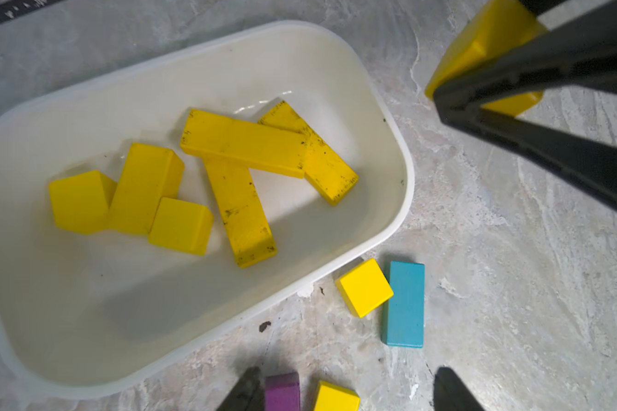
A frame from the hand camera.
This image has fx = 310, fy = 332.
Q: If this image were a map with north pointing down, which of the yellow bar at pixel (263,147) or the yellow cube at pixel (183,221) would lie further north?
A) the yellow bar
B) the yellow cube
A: B)
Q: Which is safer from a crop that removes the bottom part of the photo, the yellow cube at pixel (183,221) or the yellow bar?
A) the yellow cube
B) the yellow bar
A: B)
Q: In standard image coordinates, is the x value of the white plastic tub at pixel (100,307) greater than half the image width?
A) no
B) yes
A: A)
